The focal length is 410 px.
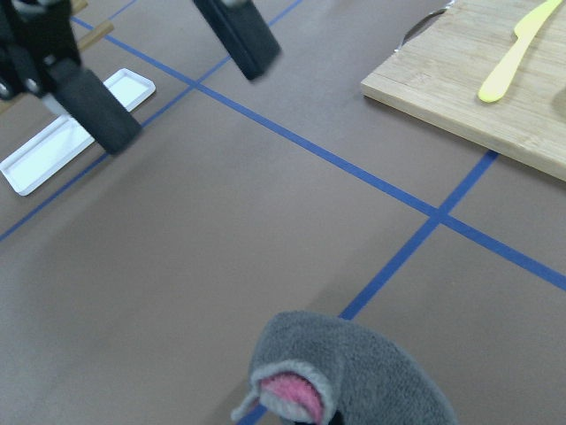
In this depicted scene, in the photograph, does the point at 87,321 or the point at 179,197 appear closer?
the point at 87,321

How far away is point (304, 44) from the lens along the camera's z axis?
556mm

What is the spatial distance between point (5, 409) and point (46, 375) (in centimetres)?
4.3

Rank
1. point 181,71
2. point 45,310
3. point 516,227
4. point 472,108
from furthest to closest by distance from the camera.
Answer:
point 181,71 > point 45,310 > point 472,108 > point 516,227

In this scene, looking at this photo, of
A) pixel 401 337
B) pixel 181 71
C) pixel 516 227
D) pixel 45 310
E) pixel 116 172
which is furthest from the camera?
pixel 181 71

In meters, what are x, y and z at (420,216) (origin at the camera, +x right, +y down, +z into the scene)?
(0.116, 0.004, 0.347)

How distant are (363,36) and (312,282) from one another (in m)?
0.347

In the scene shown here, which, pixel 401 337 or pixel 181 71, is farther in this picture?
pixel 181 71

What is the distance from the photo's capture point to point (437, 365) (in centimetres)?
27.6

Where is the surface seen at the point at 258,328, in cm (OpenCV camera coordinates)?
(-2.1, 9.5, 33.3)

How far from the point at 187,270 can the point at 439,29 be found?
0.381 m

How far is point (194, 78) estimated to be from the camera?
59.3 centimetres

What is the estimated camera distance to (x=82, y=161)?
1.822ft

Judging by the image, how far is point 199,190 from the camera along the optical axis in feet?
1.479

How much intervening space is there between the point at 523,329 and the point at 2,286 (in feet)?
1.679

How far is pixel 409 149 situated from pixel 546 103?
0.120 meters

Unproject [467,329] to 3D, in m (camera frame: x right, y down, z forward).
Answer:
(0.127, 0.082, 0.284)

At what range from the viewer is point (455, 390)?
10.40 inches

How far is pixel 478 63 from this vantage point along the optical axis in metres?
0.411

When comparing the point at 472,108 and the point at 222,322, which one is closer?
the point at 222,322

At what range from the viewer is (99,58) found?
73.3cm

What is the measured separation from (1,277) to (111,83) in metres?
0.339

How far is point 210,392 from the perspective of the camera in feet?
1.027
